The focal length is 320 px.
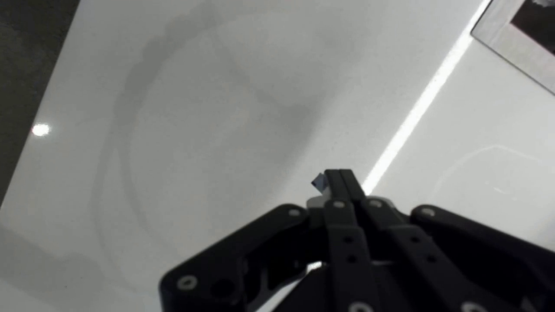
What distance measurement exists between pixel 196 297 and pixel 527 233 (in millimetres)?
257

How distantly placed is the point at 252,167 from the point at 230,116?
0.118 feet

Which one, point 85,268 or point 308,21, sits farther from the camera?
point 85,268

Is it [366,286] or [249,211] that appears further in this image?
[249,211]

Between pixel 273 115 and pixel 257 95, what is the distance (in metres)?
0.016

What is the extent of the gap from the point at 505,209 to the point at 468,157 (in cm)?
5.2

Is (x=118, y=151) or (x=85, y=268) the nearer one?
(x=118, y=151)

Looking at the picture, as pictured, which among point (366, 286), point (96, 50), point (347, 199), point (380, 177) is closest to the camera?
point (366, 286)

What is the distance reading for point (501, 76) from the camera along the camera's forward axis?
0.661ft

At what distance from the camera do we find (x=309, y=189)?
0.213 m

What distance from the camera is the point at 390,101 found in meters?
0.201

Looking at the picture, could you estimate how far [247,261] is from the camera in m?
0.096

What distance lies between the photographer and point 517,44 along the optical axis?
0.642 ft

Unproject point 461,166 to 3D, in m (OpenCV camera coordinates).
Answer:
(0.123, 0.006, 0.217)

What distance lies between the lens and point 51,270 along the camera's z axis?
0.218 m

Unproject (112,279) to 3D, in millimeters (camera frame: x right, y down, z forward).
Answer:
(-116, 85, 222)

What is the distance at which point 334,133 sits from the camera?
20.4 cm

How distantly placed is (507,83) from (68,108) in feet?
0.894

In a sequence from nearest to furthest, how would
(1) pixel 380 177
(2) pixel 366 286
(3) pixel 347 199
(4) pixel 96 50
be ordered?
(2) pixel 366 286 < (3) pixel 347 199 < (4) pixel 96 50 < (1) pixel 380 177

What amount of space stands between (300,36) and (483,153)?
0.146 m

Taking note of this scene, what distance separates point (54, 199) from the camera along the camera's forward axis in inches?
8.06

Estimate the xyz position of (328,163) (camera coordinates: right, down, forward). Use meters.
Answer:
(0.032, 0.004, 0.209)

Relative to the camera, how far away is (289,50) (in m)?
0.189
